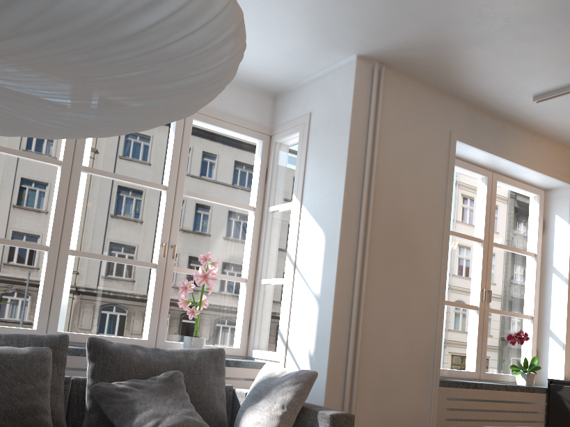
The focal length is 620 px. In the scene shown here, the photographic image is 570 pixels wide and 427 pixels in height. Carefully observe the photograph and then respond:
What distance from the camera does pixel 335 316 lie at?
11.9 feet

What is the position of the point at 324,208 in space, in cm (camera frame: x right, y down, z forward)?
(25, -3, 392)

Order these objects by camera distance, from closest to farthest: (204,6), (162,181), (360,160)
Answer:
(204,6)
(360,160)
(162,181)

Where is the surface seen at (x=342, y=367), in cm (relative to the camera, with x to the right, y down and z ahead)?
(34, 92, 362)

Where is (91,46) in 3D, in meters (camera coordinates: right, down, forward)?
(-0.36, -0.31, 1.19)

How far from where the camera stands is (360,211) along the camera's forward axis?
3835 millimetres

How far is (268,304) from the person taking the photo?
30791mm

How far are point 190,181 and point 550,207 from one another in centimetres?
5059

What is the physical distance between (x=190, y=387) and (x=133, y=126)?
2.04 m

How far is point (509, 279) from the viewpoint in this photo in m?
49.1

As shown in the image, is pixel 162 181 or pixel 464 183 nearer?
pixel 464 183

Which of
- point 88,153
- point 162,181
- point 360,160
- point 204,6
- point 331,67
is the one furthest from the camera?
point 162,181

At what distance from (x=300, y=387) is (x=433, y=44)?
2.15m

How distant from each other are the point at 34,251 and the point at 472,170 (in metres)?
54.0

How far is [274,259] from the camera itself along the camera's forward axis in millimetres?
31234

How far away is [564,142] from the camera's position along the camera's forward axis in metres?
5.04

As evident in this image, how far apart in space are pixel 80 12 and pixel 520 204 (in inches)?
2111

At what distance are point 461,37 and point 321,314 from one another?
1810mm

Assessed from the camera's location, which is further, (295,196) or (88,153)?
(88,153)

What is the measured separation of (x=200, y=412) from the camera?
10.8 ft

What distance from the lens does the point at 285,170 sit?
31783 millimetres

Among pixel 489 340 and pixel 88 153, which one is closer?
pixel 88 153

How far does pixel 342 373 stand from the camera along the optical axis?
142 inches
